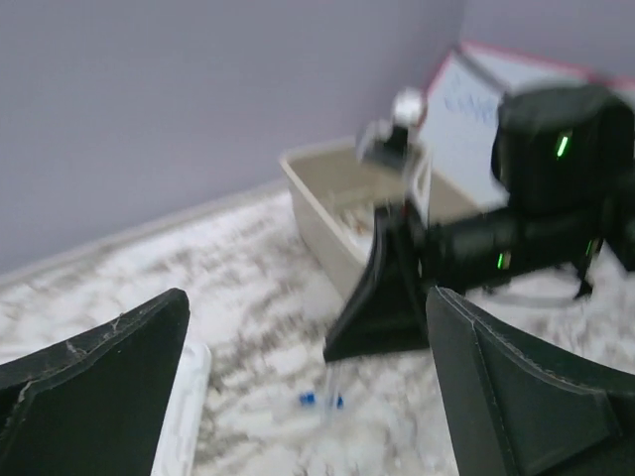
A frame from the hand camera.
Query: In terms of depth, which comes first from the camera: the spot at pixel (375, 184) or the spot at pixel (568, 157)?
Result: The spot at pixel (568, 157).
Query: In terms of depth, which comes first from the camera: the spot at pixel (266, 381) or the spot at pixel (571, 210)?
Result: The spot at pixel (571, 210).
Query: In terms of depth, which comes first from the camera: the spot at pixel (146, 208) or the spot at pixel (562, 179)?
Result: The spot at pixel (562, 179).
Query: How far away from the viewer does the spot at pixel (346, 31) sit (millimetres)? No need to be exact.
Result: The camera is 788 mm from the spot at pixel (346, 31).
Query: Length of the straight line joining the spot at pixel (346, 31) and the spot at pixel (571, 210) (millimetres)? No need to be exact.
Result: Looks like 644 mm.
